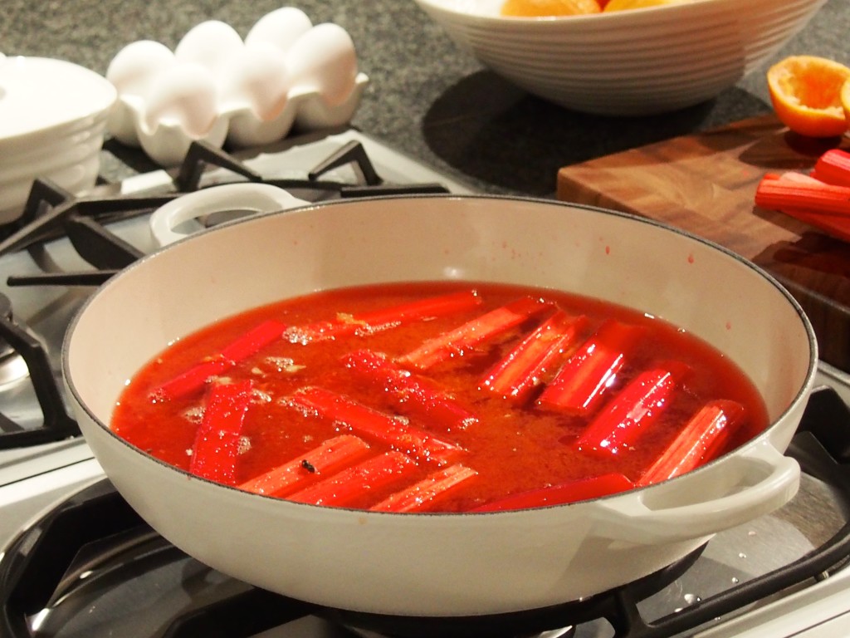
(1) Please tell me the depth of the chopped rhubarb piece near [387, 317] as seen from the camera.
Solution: 27.4 inches.
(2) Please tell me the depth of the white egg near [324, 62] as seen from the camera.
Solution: 38.6 inches.
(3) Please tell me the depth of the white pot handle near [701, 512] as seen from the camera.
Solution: 18.8 inches.
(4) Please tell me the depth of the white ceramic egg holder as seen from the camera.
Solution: 37.5 inches.
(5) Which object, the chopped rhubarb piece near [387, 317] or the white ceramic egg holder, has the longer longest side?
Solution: The white ceramic egg holder.
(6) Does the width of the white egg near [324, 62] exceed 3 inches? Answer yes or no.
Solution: No.
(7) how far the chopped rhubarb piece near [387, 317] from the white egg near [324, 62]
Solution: 13.0 inches.
